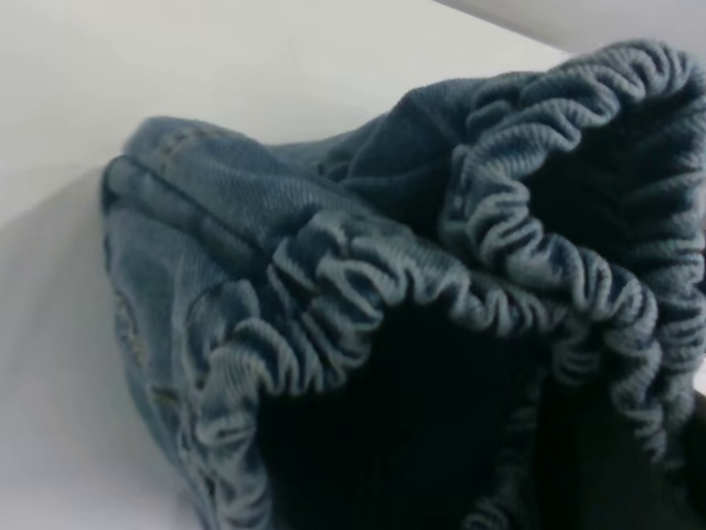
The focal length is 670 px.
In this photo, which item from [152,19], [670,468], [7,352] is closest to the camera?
[670,468]

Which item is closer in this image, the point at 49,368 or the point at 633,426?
the point at 633,426

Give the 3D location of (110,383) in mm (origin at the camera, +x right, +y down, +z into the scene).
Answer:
(-111, 49, 302)

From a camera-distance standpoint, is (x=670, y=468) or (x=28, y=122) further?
(x=28, y=122)

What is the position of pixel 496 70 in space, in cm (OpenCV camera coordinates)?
(12.6, -18.8, 62.9)

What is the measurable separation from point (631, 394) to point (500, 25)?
671 millimetres

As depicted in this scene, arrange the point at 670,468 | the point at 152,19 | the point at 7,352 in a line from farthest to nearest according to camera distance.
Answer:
the point at 152,19
the point at 7,352
the point at 670,468

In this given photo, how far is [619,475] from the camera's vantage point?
9.3 centimetres

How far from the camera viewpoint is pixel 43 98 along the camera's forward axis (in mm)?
322

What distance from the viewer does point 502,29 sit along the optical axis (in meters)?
0.662

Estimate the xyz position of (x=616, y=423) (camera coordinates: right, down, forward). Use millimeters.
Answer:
(40, 24, 106)

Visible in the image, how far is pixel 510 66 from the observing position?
2.124ft

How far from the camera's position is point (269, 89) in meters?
0.424

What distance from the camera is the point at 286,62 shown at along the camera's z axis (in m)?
0.442

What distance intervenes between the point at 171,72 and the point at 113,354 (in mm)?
164

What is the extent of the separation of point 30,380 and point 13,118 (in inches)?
4.71

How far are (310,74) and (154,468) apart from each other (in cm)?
27.4

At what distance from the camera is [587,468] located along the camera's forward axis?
0.094m

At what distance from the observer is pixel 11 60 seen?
0.317 metres

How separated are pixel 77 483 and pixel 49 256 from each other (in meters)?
0.098

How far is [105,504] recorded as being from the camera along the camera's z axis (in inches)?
11.24

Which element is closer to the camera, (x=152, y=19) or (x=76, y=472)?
(x=76, y=472)

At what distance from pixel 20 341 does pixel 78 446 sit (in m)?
0.050
